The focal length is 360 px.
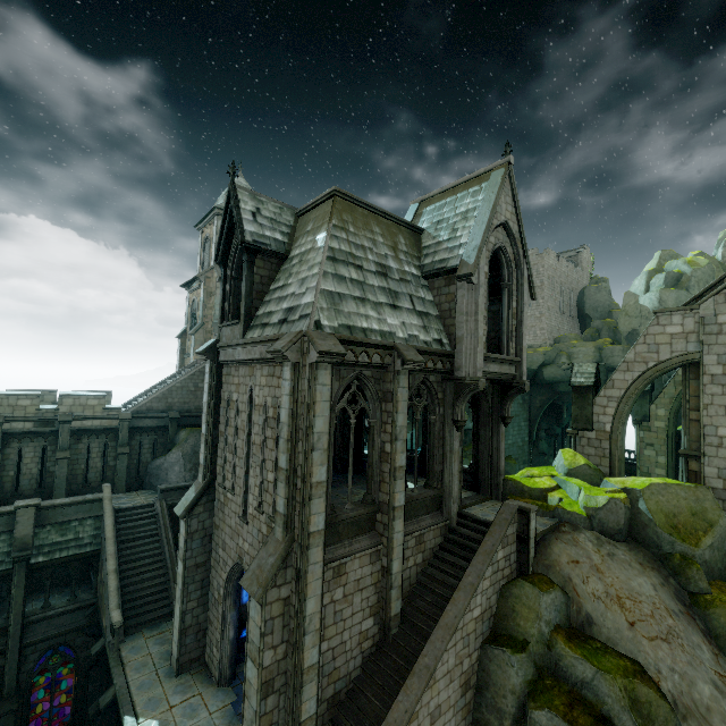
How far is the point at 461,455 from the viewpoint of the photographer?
15312mm

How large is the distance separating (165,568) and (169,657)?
187 inches

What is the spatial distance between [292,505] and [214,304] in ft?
81.2

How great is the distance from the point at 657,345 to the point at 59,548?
2989 centimetres

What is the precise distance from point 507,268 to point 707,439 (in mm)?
10959

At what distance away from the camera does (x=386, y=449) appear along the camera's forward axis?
1202cm

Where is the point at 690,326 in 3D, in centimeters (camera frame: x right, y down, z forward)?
(1421, -160, 1577)

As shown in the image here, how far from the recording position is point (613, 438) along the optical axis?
17.6 meters

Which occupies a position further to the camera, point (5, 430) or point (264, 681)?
point (5, 430)

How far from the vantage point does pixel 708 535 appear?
13.2 m

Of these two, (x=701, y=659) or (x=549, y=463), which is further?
(x=549, y=463)

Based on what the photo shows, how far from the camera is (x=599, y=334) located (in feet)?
137

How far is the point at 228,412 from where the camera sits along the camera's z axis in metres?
14.4

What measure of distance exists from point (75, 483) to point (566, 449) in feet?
90.5

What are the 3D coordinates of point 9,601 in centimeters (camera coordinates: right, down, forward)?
(-1568, 1060, 1611)

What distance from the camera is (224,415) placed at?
1474 cm

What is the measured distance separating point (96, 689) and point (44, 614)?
4.84 metres

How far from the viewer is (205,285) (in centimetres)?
3081

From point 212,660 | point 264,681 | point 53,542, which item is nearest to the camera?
point 264,681

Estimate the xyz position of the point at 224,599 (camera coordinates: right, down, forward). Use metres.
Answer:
(-5.20, 8.85, 13.59)

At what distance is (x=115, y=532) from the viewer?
18.9 metres

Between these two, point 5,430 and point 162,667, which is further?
point 5,430

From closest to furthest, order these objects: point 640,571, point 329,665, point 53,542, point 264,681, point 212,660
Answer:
1. point 264,681
2. point 329,665
3. point 640,571
4. point 212,660
5. point 53,542
